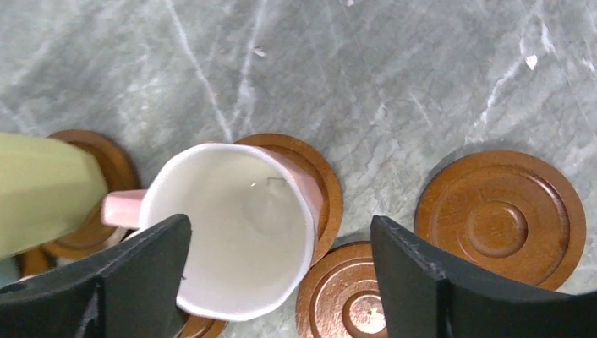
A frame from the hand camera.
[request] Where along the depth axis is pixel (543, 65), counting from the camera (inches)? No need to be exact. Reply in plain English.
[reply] Pixel (543, 65) appears at a camera distance of 10 inches.
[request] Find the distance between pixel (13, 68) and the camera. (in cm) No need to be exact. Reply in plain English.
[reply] Looking through the camera, pixel (13, 68) is about 32 centimetres away.
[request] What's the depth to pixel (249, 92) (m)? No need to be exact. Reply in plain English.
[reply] From the viewpoint of this photo, pixel (249, 92) is 0.29 metres away.
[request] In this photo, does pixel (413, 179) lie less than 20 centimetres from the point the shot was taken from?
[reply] no
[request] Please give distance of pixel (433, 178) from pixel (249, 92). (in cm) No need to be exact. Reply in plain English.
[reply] From pixel (433, 178) to pixel (249, 92) it is 15 centimetres.
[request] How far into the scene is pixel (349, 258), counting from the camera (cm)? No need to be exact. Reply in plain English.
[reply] Looking through the camera, pixel (349, 258) is about 27 centimetres away.
